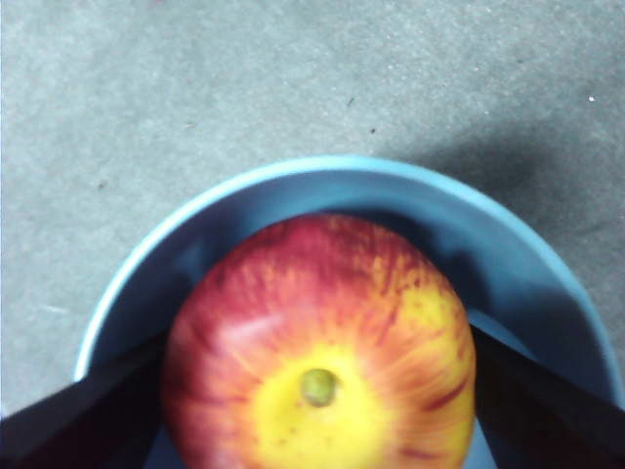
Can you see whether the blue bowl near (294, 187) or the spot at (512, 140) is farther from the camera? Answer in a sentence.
The spot at (512, 140), it's more distant.
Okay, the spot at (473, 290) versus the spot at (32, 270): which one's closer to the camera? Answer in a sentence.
That's the spot at (473, 290).
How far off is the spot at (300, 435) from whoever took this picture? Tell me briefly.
About 8.2 centimeters.
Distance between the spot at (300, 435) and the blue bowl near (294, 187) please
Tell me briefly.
approx 5.4 centimeters
